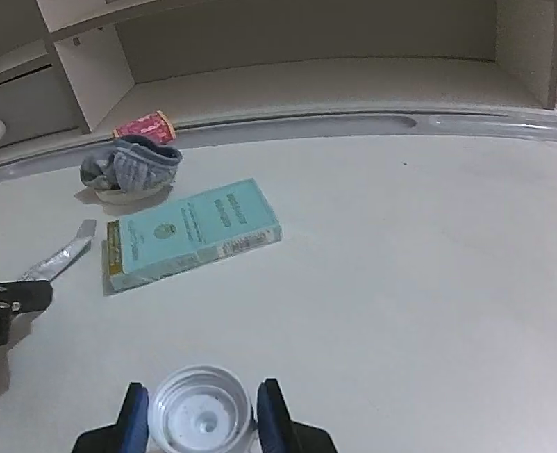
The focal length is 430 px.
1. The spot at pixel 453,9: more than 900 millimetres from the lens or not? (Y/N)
N
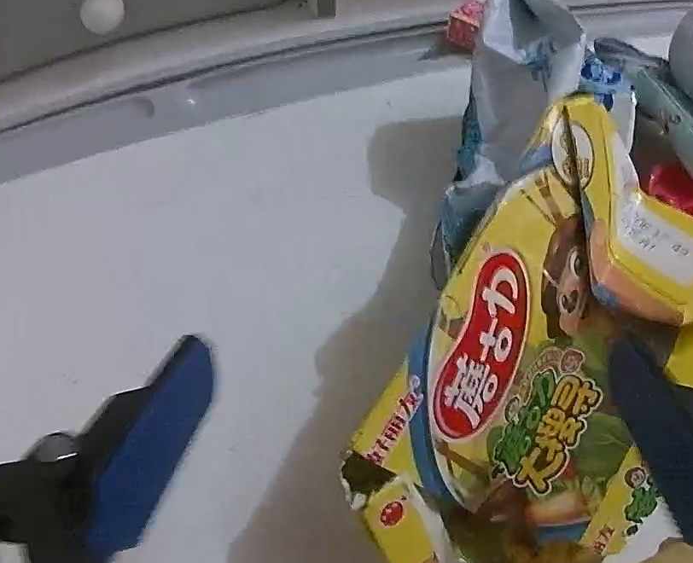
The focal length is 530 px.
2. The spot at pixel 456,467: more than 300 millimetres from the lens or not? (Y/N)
N
